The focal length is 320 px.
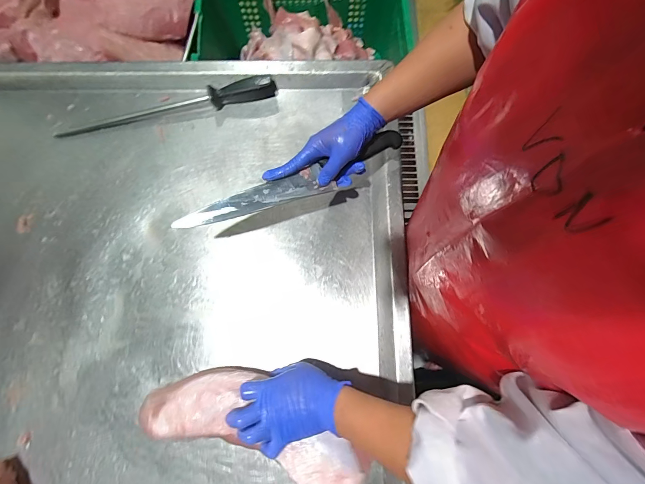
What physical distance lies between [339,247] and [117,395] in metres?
0.43

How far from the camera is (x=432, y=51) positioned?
0.41 m

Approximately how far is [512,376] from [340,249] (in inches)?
12.05

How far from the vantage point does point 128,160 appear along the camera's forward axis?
59.3 cm

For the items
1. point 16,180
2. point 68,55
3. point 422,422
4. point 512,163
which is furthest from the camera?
point 68,55

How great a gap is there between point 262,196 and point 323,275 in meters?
0.17

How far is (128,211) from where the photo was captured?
575 millimetres

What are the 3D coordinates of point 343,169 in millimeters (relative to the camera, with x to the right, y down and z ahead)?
(32, -109, 480)

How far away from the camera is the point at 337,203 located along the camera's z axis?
0.57m

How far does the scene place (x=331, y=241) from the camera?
1.835ft

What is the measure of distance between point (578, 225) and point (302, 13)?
989mm

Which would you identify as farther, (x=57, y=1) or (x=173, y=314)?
(x=57, y=1)

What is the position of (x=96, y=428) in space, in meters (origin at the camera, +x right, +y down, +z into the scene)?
(-0.353, 0.291, 0.502)

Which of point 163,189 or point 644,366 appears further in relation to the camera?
point 163,189

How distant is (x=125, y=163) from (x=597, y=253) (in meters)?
0.68

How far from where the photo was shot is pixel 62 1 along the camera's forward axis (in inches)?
32.91

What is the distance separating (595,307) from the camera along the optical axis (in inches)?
6.74

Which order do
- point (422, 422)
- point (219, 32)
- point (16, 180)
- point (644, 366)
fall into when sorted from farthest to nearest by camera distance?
point (219, 32), point (16, 180), point (422, 422), point (644, 366)

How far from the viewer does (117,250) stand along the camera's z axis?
22.13 inches

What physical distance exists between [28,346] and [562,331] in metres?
0.72

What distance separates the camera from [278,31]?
912mm

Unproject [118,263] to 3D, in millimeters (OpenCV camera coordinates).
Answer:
(-355, 36, 558)

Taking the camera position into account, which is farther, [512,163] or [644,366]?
[512,163]
